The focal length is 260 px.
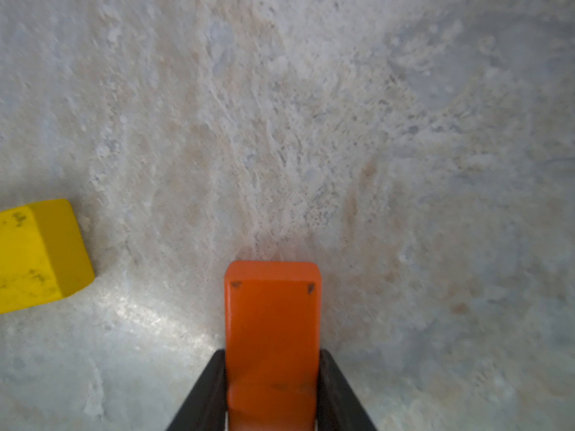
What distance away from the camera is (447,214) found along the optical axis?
0.090 m

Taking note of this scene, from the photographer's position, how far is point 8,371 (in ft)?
0.323

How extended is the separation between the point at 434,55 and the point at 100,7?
105 millimetres

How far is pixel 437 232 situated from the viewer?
91 mm

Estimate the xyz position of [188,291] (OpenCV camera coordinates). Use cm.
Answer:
(-3.6, 2.6, 9.3)

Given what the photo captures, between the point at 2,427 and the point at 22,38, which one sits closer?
the point at 22,38

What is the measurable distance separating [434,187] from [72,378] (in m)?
0.150

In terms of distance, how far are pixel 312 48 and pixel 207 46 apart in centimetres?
3.3

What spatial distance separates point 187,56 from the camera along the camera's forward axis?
82mm

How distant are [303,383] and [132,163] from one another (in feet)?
0.287

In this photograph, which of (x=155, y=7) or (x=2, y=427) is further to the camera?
(x=2, y=427)

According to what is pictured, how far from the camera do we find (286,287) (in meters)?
0.078

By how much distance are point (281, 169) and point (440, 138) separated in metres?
0.052

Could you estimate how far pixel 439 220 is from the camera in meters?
0.090

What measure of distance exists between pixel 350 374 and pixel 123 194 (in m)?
0.102

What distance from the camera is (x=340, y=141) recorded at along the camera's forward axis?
0.283 feet

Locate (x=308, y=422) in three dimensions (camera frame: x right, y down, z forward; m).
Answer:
(0.006, 0.063, 0.085)

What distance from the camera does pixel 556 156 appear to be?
0.287 ft

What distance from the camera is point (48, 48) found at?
81 millimetres

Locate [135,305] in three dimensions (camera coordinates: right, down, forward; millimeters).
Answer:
(-56, 31, 94)
